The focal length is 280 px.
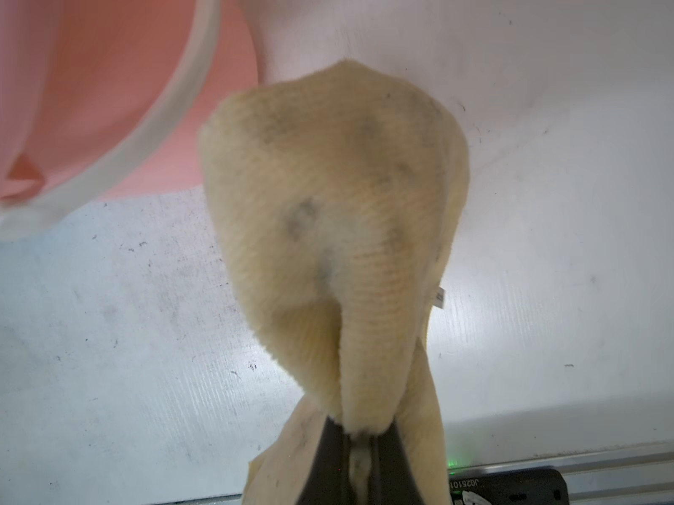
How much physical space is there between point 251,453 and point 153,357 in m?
0.137

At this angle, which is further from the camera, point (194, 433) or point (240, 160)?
point (194, 433)

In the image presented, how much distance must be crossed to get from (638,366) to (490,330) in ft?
0.424

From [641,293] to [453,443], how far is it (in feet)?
0.674

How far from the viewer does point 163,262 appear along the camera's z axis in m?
0.286

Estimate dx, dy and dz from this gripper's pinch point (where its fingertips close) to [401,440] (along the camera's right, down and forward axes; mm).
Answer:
(8, -7, -27)

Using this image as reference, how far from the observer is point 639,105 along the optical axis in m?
0.200

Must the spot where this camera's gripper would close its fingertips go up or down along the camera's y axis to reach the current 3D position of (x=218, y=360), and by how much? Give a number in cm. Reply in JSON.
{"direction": "down", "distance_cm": 5.1}

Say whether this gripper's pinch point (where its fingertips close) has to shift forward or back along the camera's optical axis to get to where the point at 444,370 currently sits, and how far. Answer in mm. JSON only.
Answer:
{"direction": "forward", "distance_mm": 162}

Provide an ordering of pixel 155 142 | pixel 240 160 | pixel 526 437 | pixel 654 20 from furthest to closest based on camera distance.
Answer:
pixel 526 437 > pixel 654 20 > pixel 155 142 > pixel 240 160

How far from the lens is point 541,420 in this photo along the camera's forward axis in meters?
0.250

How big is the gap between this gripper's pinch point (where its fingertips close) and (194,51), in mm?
157

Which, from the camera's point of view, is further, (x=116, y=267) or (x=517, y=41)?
(x=116, y=267)

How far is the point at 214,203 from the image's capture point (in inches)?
2.74

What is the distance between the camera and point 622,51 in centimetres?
19.7

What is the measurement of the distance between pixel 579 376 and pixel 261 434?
1.010 feet

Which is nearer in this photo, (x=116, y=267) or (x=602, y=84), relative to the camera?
(x=602, y=84)

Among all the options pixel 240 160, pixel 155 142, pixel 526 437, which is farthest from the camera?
pixel 526 437

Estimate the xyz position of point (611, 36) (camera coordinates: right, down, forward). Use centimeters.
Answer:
(20.8, -15.3, 19.7)

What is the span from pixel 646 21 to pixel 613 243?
0.156 meters

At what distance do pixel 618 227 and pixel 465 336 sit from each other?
14.9cm

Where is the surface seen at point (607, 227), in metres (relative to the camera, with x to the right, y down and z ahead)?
(0.223, -0.019, 0.216)

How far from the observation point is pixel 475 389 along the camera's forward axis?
25.5 cm

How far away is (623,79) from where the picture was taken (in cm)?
19.9

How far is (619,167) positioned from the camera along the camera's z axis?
20.9 cm

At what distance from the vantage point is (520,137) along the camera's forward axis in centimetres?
21.7

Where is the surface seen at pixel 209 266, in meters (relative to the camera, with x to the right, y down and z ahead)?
(-0.119, 0.012, 0.279)
